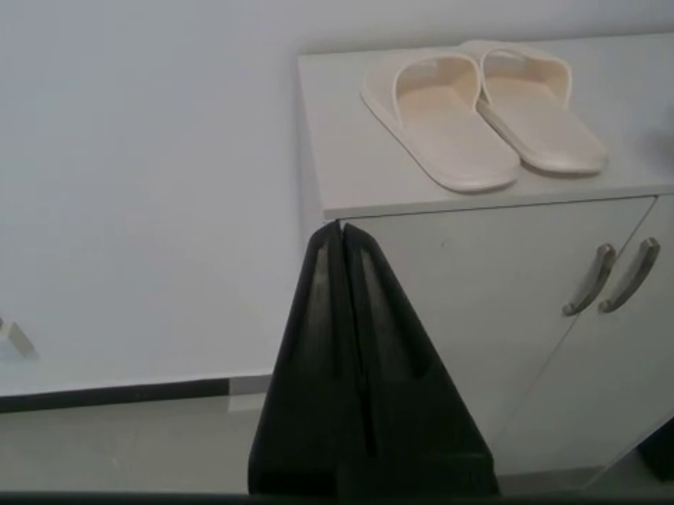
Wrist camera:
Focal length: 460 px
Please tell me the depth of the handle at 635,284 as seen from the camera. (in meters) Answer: The depth is 0.442 meters.
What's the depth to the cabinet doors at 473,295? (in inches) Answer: About 17.2 inches from the camera.
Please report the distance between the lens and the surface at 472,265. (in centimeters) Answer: Approximately 40.6 centimeters.
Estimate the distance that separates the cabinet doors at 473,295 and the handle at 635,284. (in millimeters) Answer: Close to 149 millimeters.
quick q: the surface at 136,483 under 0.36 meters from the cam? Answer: No
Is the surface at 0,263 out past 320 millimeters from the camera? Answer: Yes
